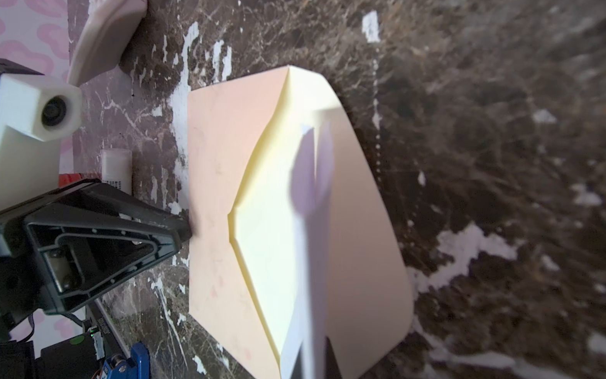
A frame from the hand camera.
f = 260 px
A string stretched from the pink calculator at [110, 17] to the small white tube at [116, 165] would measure 0.127 meters.
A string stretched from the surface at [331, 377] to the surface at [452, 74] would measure 0.089 meters.
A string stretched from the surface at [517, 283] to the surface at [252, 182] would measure 0.119 meters.
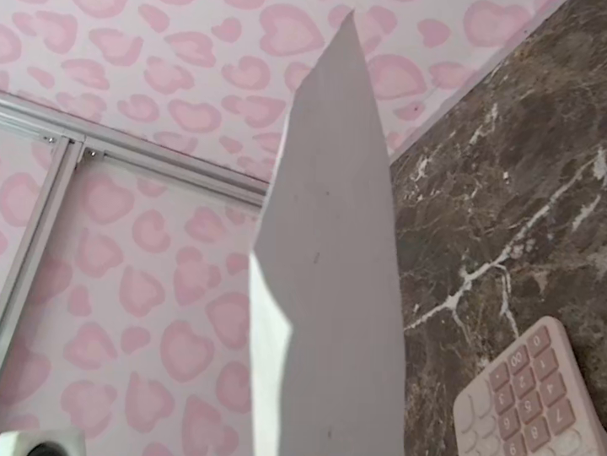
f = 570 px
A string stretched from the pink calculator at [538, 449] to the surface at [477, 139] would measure 0.270 meters.
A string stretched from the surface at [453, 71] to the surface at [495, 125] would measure 0.109 meters.
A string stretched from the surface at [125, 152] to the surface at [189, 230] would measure 0.137 meters.
